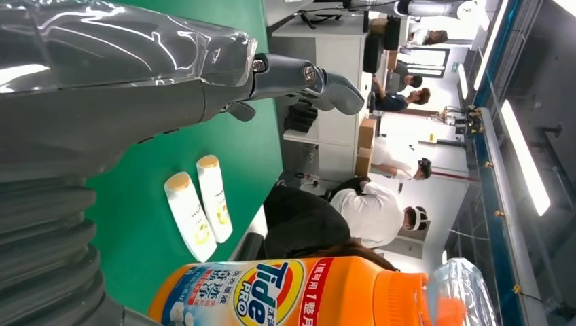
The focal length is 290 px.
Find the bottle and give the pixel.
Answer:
(293, 291)

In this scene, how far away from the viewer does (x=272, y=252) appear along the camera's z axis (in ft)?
2.85

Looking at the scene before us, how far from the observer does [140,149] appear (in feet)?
1.28
